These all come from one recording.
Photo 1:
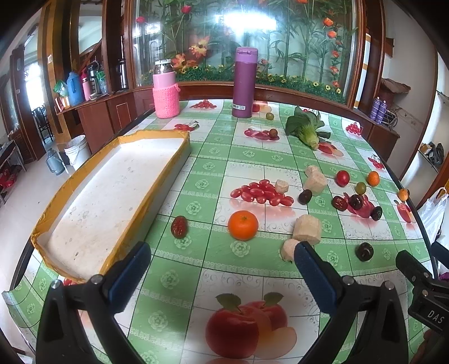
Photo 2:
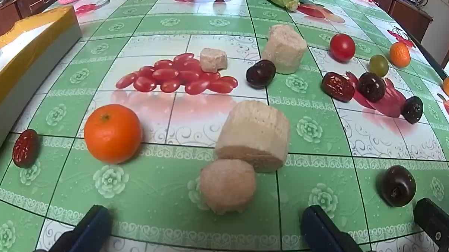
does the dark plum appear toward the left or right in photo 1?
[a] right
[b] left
a
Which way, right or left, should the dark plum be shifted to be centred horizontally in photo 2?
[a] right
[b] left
b
